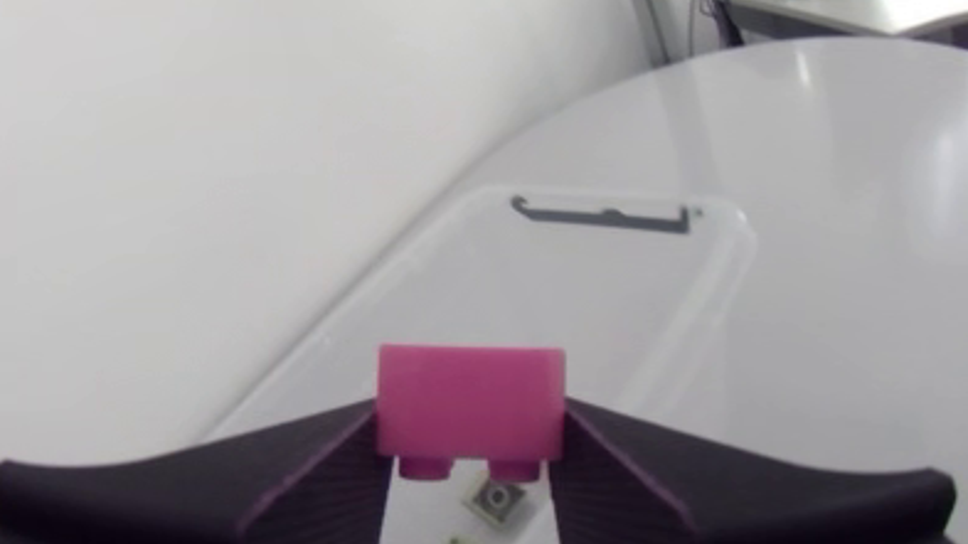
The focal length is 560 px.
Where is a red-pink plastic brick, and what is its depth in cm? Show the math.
Pixel: (471, 400)
Edges: (469, 455), (471, 347)
Apparent size = sqrt((471 - 469)**2 + (455 - 347)**2) = 108 px
Real size ~ 1.8 cm
Distance from the camera = focal length * real size / apparent size = 560 * 1.8 / 108 = 9.3 cm
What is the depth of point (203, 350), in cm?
57.9
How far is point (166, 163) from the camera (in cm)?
53.4
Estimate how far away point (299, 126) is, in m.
0.66
